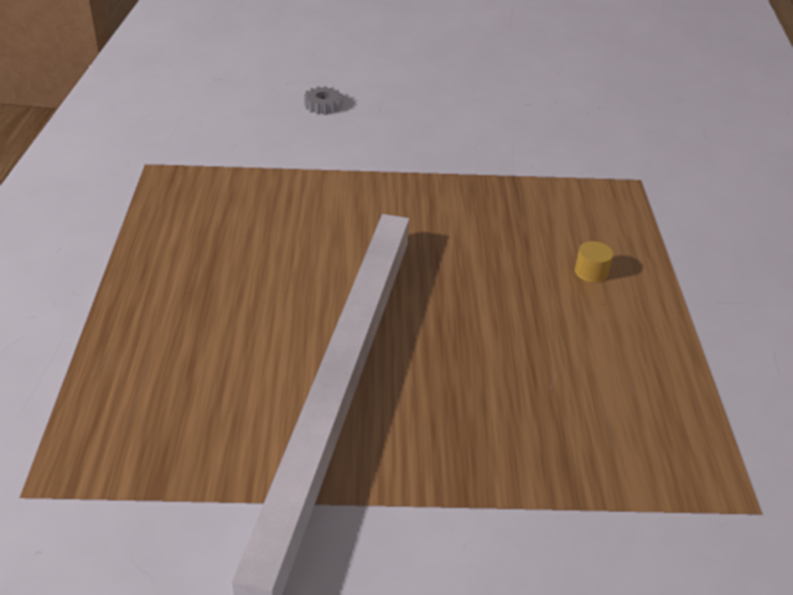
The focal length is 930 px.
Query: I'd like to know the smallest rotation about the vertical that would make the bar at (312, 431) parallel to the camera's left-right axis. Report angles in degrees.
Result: 77
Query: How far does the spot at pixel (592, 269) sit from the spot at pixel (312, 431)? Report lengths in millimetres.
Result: 221
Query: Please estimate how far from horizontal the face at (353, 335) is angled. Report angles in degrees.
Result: 0
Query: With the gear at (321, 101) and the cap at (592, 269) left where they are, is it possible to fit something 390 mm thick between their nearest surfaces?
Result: No
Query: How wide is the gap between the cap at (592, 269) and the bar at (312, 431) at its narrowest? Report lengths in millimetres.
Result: 109
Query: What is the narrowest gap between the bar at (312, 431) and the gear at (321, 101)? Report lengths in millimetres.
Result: 167
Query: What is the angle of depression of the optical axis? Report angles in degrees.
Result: 41
